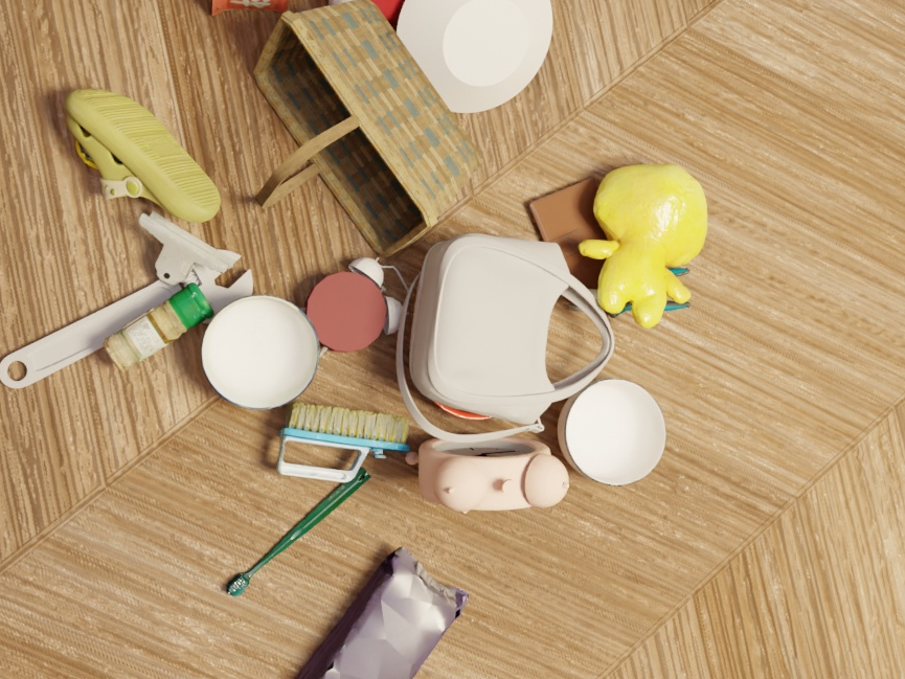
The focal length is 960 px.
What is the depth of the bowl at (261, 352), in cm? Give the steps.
Edges: (200, 350), (321, 350)
Real span ≈ 12.3 cm
Span in pixels = 321 - 200 = 121 px
Depth = focal length × real span / span in pixels = 960 × 12.3 / 121 = 97.6 cm
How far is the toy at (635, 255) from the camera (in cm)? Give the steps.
Edges: (644, 164), (645, 328)
Real span ≈ 17.7 cm
Span in pixels = √((645 - 644)² + (328 - 164)²) = 164 px
Depth = focal length × real span / span in pixels = 960 × 17.7 / 164 = 103.6 cm
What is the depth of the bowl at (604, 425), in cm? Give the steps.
Edges: (557, 432), (666, 432)
Real span ≈ 11.8 cm
Span in pixels = 666 - 557 = 109 px
Depth = focal length × real span / span in pixels = 960 × 11.8 / 109 = 103.9 cm
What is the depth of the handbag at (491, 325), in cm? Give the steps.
Edges: (396, 339), (615, 339)
Real span ≈ 22.5 cm
Span in pixels = 615 - 396 = 219 px
Depth = focal length × real span / span in pixels = 960 × 22.5 / 219 = 98.6 cm
